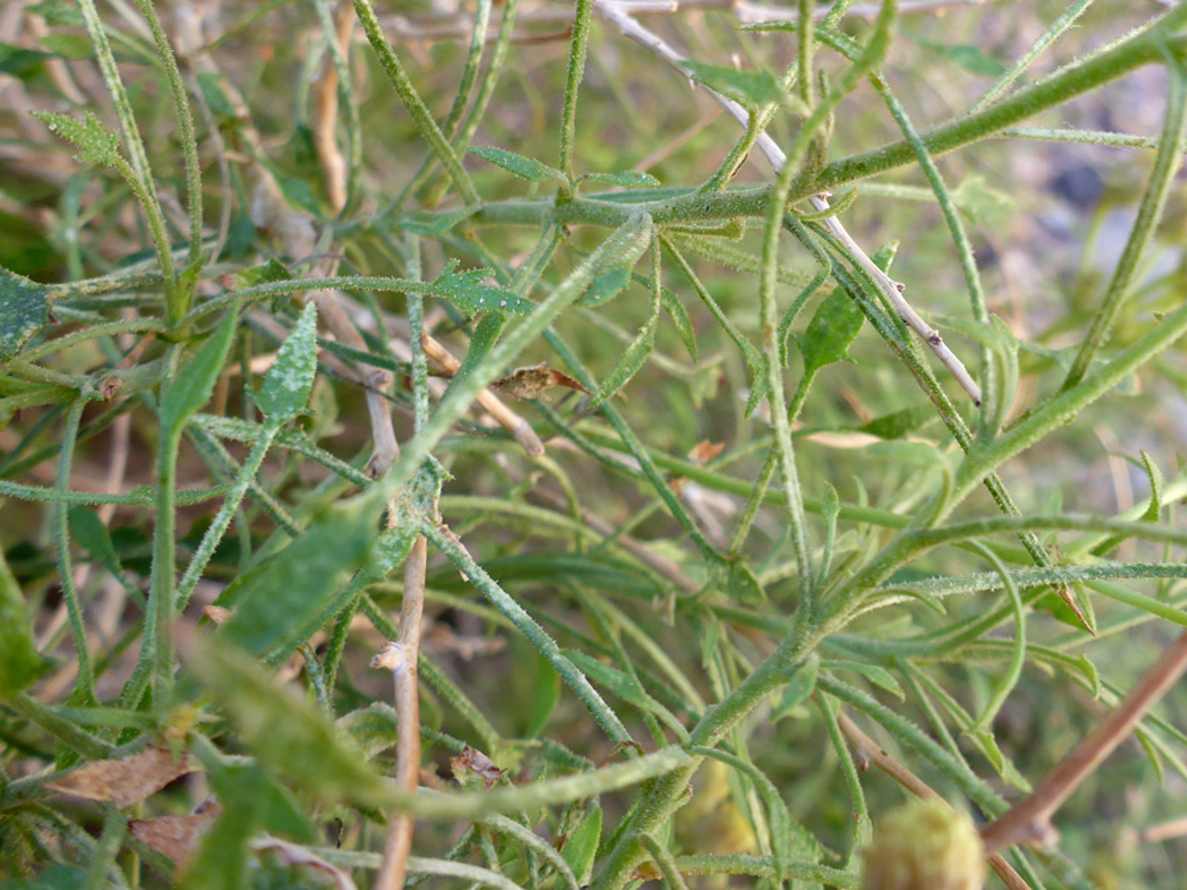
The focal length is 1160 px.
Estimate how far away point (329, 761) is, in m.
0.153
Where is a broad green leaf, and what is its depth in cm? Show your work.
Pixel: (282, 725)
Opposite edges: (191, 646), (373, 804)
Size in pixels = sqrt((373 - 191)^2 + (804 - 646)^2) = 241 px
True size: about 3.2 cm
Depth = focal length * true size / size in pixels = 1160 * 3.2 / 241 = 15.4 cm
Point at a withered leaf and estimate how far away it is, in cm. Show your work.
Pixel: (127, 777)
Opposite edges: (49, 786), (199, 765)
Size in pixels = sqrt((199 - 49)^2 + (786 - 765)^2) = 151 px
True size: about 2.8 cm
Depth = focal length * true size / size in pixels = 1160 * 2.8 / 151 = 21.5 cm
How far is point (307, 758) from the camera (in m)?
0.153
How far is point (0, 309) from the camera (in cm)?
26.4
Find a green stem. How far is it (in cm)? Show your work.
Pixel: (224, 517)
Opposite edges: (177, 609), (272, 426)
Size in pixels = sqrt((272 - 177)^2 + (609 - 426)^2) = 206 px
True size: about 4.1 cm
Depth = focal length * true size / size in pixels = 1160 * 4.1 / 206 = 23.1 cm
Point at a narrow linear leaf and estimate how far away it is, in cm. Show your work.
Pixel: (198, 377)
Opposite edges: (166, 427), (238, 309)
Size in pixels = sqrt((238 - 166)^2 + (427 - 309)^2) = 138 px
True size: about 2.4 cm
Depth = focal length * true size / size in pixels = 1160 * 2.4 / 138 = 20.2 cm
